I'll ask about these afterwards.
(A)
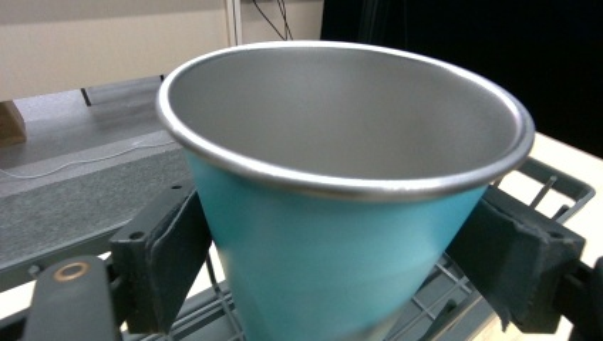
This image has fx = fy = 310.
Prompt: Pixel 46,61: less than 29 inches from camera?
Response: no

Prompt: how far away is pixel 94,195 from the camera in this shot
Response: About 46.9 inches from the camera.

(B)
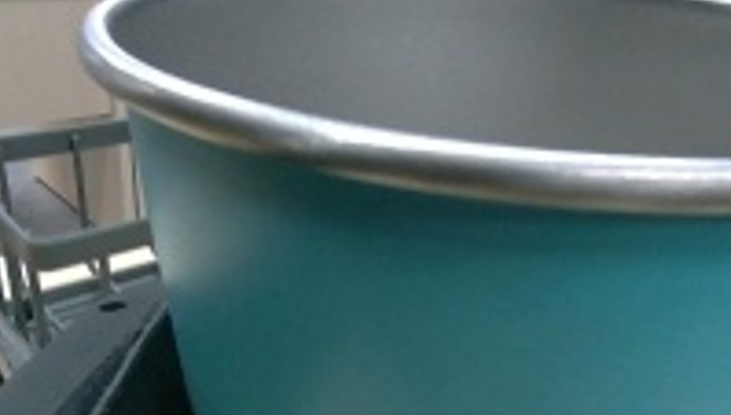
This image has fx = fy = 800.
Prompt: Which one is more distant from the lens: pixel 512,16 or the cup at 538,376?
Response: Pixel 512,16 is the farther one.

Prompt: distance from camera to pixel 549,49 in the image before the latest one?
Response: The camera is 26.0 inches from pixel 549,49 in the image before the latest one.

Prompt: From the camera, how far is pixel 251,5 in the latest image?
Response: About 4.0 inches.

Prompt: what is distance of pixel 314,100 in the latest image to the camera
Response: About 4.4 inches.

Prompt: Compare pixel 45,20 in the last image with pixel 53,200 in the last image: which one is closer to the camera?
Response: Closer: pixel 45,20 in the last image

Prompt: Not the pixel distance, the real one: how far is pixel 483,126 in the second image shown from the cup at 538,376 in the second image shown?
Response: It's about 3.1 inches.

